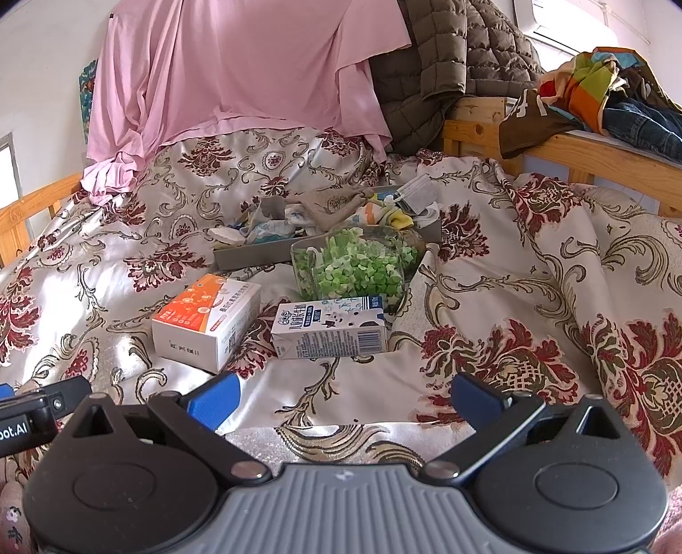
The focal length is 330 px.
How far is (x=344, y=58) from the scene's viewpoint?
2.803 ft

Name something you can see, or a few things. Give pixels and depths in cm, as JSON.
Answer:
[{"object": "patterned bedspread", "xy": [520, 275], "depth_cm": 37.7}, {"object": "grey tray", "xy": [253, 253], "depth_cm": 48.7}, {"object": "orange-and-white box", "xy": [208, 315], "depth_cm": 30.6}, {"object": "blue-and-white milk carton", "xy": [331, 328], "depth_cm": 30.8}, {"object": "brown quilted jacket", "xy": [453, 61], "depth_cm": 66.6}, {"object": "pink sheet", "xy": [235, 61], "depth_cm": 97.4}]

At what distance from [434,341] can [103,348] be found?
0.336 m

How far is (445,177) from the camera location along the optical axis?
616mm

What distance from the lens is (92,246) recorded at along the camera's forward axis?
452 millimetres

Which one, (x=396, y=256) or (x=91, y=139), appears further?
(x=91, y=139)

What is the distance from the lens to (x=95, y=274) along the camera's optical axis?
0.379m

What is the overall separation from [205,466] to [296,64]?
1286mm

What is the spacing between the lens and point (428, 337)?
315mm

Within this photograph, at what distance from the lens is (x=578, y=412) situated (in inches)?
2.54

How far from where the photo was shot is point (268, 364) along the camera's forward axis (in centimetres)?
31.4

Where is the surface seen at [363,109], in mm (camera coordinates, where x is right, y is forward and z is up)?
(63, 864, 484)

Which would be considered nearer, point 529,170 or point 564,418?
point 564,418

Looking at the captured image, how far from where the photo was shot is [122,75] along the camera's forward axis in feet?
2.929

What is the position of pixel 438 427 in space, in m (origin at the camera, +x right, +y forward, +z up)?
(0.061, 0.184, -0.093)

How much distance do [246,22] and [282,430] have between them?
4.344 feet

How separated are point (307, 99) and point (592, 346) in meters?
1.164

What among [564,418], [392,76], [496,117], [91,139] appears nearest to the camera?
[564,418]
